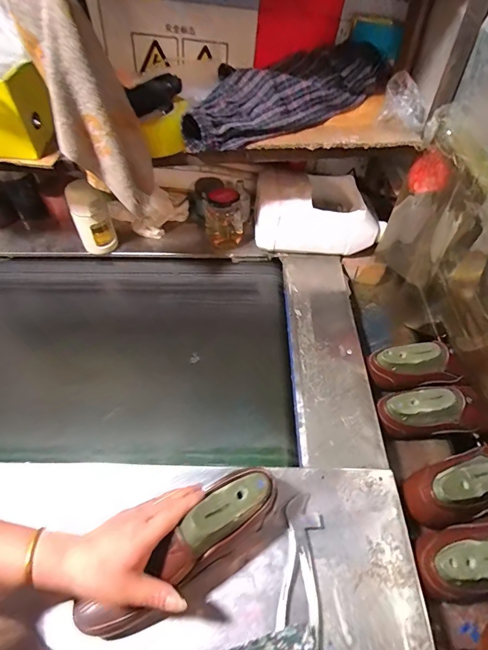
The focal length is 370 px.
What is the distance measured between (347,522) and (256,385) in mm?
255

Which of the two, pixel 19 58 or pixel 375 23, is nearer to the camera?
pixel 19 58

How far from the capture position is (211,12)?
69.1 cm

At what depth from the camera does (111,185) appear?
0.565 m

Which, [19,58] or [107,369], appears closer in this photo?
[19,58]

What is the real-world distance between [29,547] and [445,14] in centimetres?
95.3

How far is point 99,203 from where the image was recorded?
761 millimetres

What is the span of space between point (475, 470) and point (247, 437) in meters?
0.332

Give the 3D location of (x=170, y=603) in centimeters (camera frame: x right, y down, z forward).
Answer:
(-7.4, 28.1, 37.5)

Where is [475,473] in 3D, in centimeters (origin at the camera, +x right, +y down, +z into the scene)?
(32.9, 21.1, 52.8)

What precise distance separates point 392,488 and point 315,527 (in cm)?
12.4

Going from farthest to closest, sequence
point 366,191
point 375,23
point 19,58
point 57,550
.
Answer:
point 366,191
point 375,23
point 19,58
point 57,550

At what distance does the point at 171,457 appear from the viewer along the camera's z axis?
578 millimetres

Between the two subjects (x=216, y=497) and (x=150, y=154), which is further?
(x=150, y=154)

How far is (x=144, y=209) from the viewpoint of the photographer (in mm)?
876

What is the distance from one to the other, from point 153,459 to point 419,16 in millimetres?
864

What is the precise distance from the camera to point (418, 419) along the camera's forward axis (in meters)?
0.605

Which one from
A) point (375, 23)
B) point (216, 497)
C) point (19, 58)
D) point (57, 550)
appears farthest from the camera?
point (375, 23)

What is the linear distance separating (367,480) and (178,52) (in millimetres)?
852

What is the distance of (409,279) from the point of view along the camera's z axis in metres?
0.720

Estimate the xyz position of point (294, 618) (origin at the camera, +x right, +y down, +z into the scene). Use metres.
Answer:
(0.060, 0.349, 0.443)

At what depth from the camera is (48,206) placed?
90.5 centimetres

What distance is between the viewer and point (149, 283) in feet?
2.644
